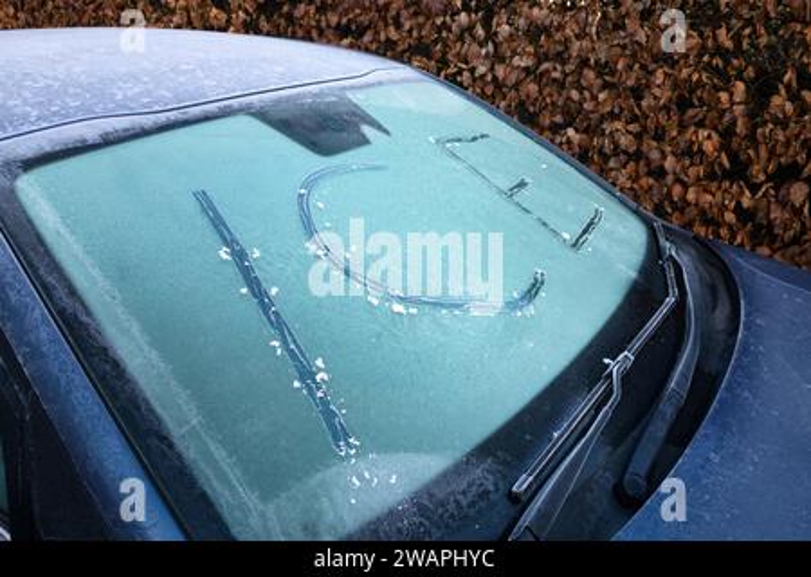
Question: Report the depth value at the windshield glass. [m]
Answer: 2.38m

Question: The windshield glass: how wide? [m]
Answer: 1.15m

